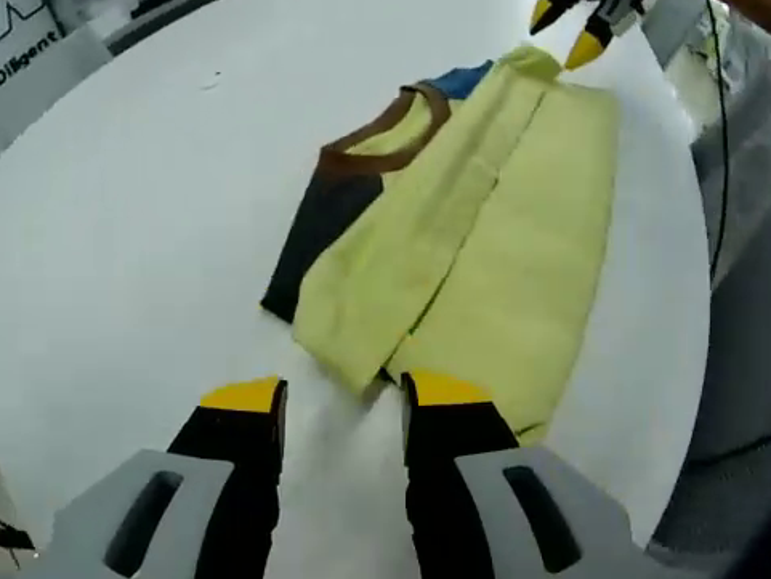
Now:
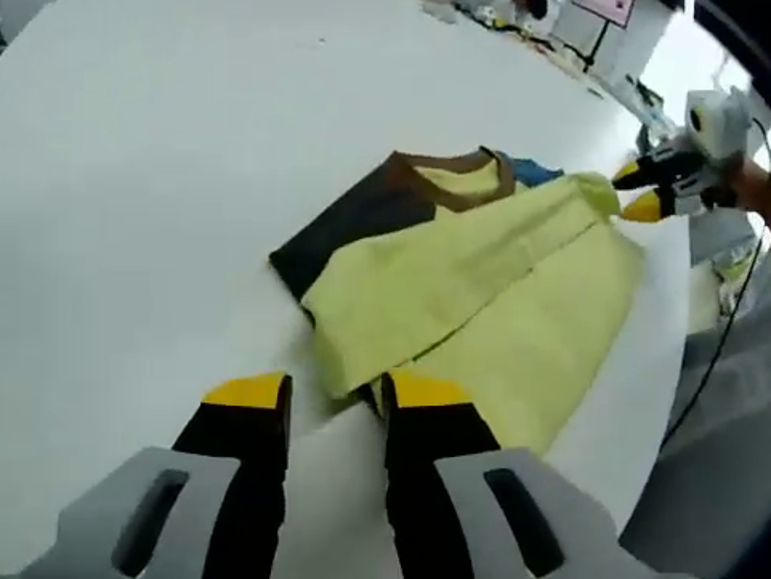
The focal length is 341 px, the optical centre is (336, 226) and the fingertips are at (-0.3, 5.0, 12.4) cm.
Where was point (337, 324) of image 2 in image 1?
[328, 341]
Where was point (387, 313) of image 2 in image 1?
[371, 303]
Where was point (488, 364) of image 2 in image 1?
[485, 303]
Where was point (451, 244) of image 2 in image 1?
[407, 205]
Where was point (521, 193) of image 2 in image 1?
[458, 109]
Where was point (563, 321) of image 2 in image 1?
[548, 214]
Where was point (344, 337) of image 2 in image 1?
[340, 347]
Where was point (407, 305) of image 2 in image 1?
[387, 286]
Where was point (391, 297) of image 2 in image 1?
[370, 287]
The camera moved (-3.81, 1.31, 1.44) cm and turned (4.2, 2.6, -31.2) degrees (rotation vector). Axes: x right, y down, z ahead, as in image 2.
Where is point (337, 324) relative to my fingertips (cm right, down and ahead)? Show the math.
Same point in image 1: (328, 341)
Lens distortion: small
Corrected for the turn = (328, 341) rotated by (-4.2, -2.6, 31.2) degrees = (246, 343)
Parallax in x = 246 - 337 = -91 px
Pixels from centre = 246 - 336 = -90 px
Depth = (focal length * move right - pixels from centre * move ahead) / parallax = (341 * (-3.81) - (-90) * 1.44) / (-91) = (-1299.21 - (-129.6)) / (-91) = -1169.61 / (-91) = 12.9 cm
Right of the camera = (x - centre x) * depth / focal length = (337 - 336) * 12.9 / 341 = 0.0 cm
Down from the camera = (y - centre y) * depth / focal length = (324 - 226) * 12.9 / 341 = 3.7 cm
From the fingertips = (right, down, depth) - fingertips = (0.0, 3.7, 12.9) - (-0.3, 5.0, 12.4) = (0.3, -1.3, 0.5) cm
Would the fingertips close on that exact spot? maybe
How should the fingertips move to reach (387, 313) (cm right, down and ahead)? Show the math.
Same point in image 1: (371, 303)
Lens distortion: small
Corrected for the turn = (371, 303) rotated by (-4.2, -2.6, 31.2) degrees = (304, 332)
Parallax in x = 304 - 387 = -83 px
Pixels from centre = 304 - 336 = -32 px
Depth = (focal length * move right - pixels from centre * move ahead) / parallax = (341 * (-3.81) - (-32) * 1.44) / (-83) = (-1299.21 - (-46.08)) / (-83) = -1253.13 / (-83) = 15.1 cm
Right of the camera ~ 2.3 cm
Down from the camera ~ 4.0 cm
From the fingertips = (right, down, depth) - fingertips = (2.3, 4.0, 15.1) - (-0.3, 5.0, 12.4) = (2.6, -1.0, 2.7) cm
Would the fingertips close on that exact spot? no
